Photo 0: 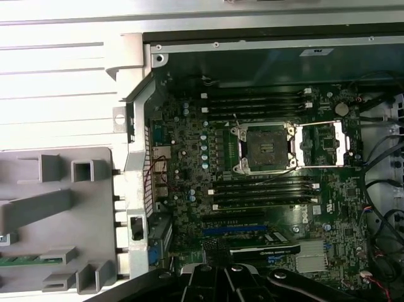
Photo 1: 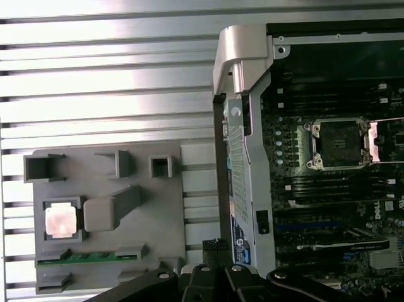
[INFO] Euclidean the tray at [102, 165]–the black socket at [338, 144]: 34.5 centimetres.
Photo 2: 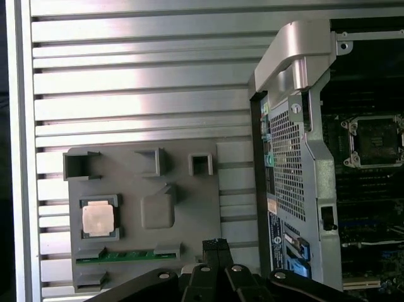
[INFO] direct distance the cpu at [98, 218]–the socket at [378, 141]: 41.1 centimetres.
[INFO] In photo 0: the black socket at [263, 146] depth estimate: 36.2 centimetres.
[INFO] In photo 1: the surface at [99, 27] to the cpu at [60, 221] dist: 29.4 centimetres.
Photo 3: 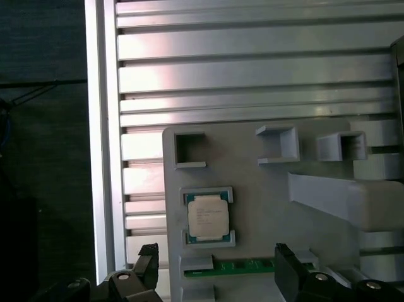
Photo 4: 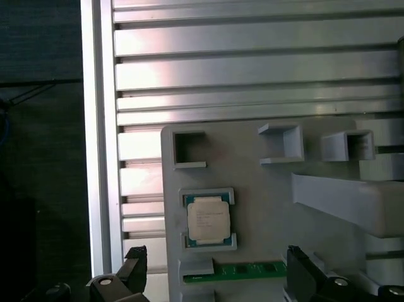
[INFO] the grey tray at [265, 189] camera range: 27.4 centimetres.
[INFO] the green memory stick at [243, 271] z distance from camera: 25.4 centimetres.
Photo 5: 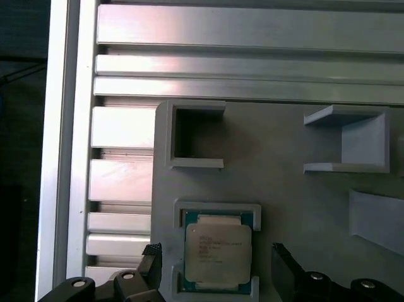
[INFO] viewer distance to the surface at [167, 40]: 18.9 centimetres.
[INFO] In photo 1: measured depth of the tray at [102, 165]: 36.9 centimetres.
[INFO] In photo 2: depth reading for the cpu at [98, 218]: 34.7 centimetres.
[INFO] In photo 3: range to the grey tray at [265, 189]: 28.5 centimetres.
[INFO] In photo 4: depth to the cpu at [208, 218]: 25.7 centimetres.
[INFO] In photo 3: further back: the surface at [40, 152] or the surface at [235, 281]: The surface at [40, 152].
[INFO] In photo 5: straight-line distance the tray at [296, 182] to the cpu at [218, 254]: 7.5 centimetres.
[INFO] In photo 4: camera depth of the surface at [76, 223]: 111.2 centimetres.
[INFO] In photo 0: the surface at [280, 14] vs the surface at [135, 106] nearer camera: The surface at [135, 106].
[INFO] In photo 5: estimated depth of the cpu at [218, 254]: 16.1 centimetres.
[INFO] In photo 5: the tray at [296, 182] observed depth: 17.8 centimetres.
